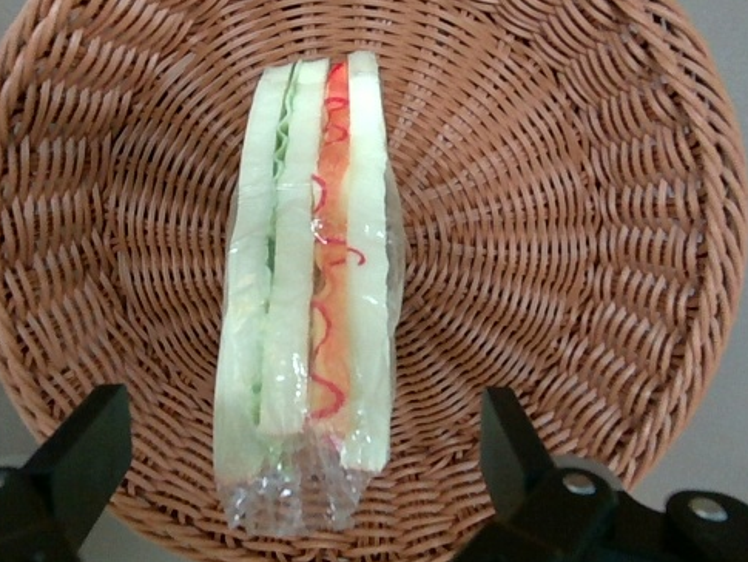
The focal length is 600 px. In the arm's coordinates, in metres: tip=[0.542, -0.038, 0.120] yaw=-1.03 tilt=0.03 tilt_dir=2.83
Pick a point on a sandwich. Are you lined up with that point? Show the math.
Sandwich: pixel (307, 289)
Spot straight below the gripper: (309, 395)
Gap right in the picture ≈ -0.002 m
Gap up in the picture ≈ 0.024 m
Picture right, in the arm's axes = (cos(yaw), sin(yaw)) = (cos(-1.03), sin(-1.03)) = (0.515, -0.857)
Picture up, in the arm's axes = (-sin(yaw), cos(yaw)) = (0.857, 0.515)
Move = gap right × picture right + gap up × picture up = -0.002 × (0.515, -0.857) + 0.024 × (0.857, 0.515) = (0.020, 0.014) m
Goal = tip + move = (0.542, -0.038) + (0.020, 0.014) = (0.562, -0.024) m
Length of the move = √(0.020² + 0.014²) = 0.024 m
Lined up (within 0.02 m)? 0.024 ≥ 0.02, so no
